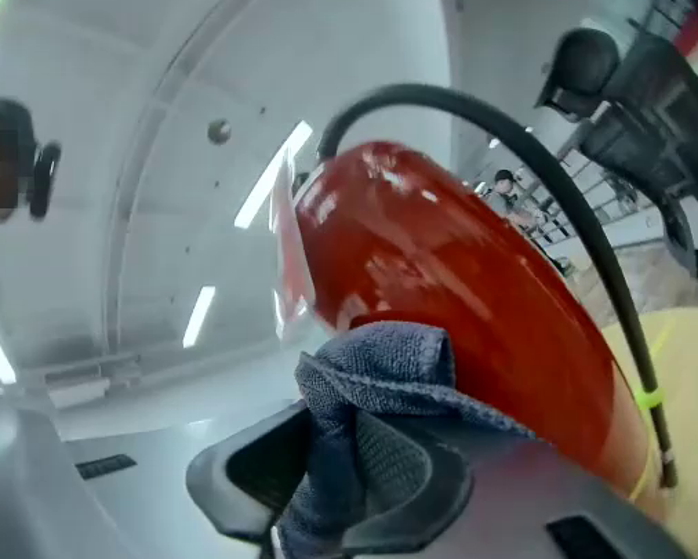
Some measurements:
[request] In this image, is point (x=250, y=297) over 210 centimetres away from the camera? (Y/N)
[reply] Y.
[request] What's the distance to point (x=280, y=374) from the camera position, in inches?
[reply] 192.1 inches.
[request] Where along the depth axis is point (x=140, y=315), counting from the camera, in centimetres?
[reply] 247.3 centimetres.
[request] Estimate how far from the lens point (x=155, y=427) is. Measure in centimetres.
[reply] 209.4 centimetres.
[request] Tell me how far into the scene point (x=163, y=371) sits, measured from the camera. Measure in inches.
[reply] 102.4 inches.
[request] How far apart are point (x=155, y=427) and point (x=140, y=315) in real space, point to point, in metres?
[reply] 1.904 metres.
